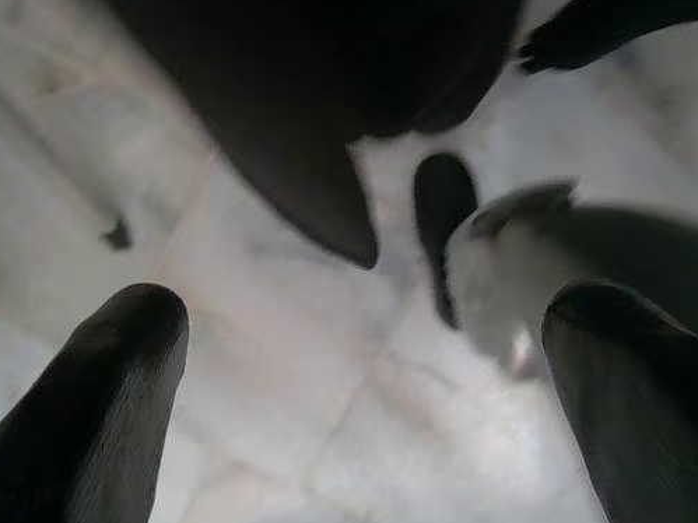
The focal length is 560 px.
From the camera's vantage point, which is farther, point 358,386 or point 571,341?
point 358,386

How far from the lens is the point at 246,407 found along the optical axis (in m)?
0.624

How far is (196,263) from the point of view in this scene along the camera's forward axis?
597 millimetres

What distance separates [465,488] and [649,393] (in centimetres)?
62.1

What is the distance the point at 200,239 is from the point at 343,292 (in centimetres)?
16.3

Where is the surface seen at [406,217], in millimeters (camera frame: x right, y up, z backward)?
(59, 45, -589)

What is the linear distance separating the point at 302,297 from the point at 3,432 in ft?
1.785

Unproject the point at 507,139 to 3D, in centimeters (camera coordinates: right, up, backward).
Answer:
(15.8, 12.2, -57.5)

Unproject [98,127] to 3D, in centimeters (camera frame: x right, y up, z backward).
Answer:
(-25.6, 13.6, -56.6)

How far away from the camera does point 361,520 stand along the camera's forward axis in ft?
2.127

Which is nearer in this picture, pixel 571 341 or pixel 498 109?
pixel 571 341

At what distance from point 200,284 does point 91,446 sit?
0.558m

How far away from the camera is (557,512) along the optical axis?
64.0cm

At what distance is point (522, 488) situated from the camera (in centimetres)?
63.6

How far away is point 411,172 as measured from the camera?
1.909 ft

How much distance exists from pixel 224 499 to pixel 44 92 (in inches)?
19.35

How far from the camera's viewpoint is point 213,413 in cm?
62.7

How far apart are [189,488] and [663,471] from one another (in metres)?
0.666

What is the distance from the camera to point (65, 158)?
57.1 cm

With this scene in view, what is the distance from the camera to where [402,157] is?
0.579 metres
